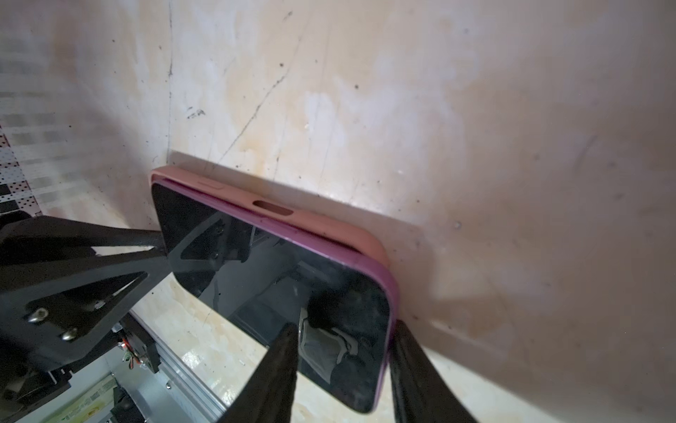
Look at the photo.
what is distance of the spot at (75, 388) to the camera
about 65.4 cm
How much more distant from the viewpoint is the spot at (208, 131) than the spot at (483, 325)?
about 3.8 cm
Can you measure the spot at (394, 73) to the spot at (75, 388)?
about 108.1 cm
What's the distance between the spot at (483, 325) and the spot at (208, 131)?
about 14.0 cm
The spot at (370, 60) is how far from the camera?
about 6.9 cm
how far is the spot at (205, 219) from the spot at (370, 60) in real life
about 9.9 cm
